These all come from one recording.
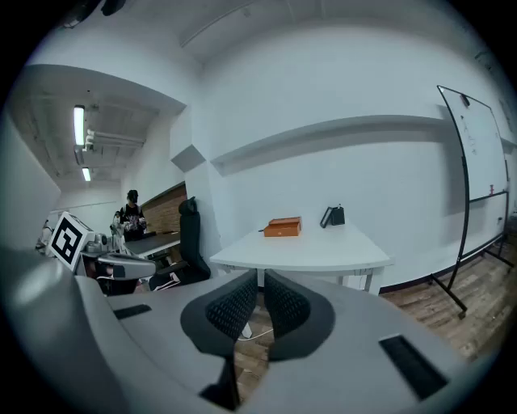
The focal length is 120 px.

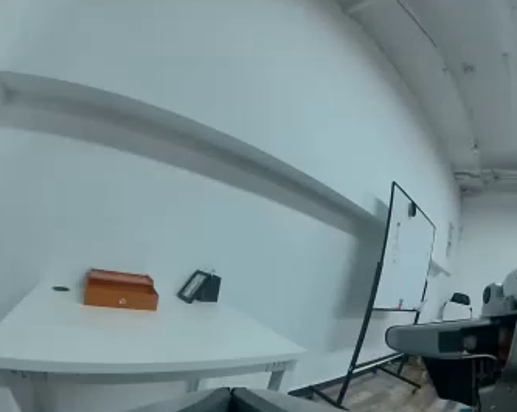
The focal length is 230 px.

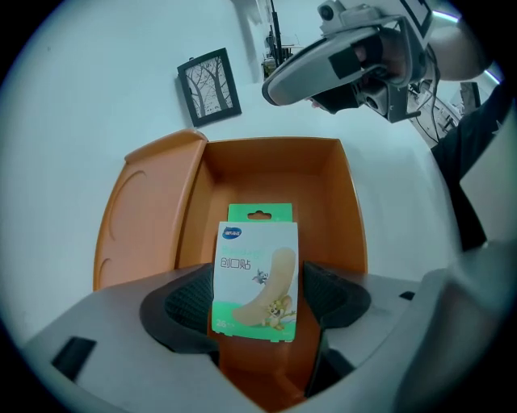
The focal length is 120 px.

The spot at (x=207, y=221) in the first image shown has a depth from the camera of 1.219 m.
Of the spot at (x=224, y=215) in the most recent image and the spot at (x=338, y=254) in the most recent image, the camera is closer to the spot at (x=338, y=254) in the most recent image.
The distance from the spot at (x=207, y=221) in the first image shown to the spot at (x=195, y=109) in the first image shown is 1.213 m.
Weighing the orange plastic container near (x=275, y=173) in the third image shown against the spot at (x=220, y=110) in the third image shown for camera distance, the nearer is the orange plastic container near (x=275, y=173) in the third image shown.
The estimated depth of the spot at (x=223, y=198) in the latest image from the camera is 0.139 m.
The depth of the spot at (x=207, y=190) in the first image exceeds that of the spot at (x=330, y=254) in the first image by 0.698 m.
